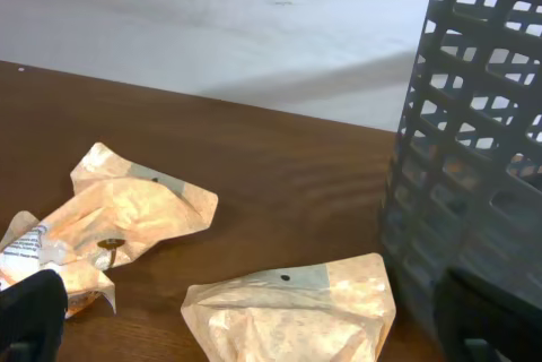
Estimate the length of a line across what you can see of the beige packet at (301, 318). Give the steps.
Physical span ≈ 14.0 cm
Opposite edges: (195, 336), (394, 304)
Span in pixels = √((394 − 195)² + (336 − 304)²) = 202 px
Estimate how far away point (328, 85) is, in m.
0.601
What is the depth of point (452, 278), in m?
0.088
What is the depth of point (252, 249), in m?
0.340
